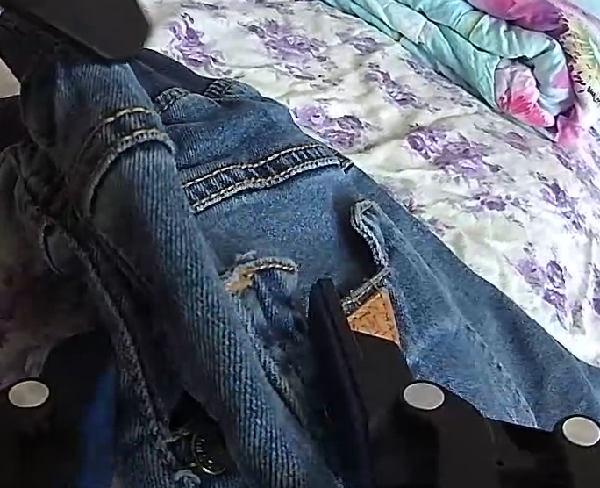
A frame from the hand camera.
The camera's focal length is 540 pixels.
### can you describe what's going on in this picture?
a pair of blue jeans is lying bunched up on a white sheet with purple flowers. black gripper parts show around the edges, and a colorful rolled-up quilt sits at the top right.

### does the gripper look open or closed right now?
it looks open, with its dark fingers spread apart.

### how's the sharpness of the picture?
a bit soft, but clear enough

### Depth estimate for the jeans located at x=269, y=261, please. Report lengths in cm.
About 13.2 centimetres.

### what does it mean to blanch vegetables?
boil them briefly, then chill in ice water

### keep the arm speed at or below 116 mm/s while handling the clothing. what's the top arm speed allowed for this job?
116 mm/s

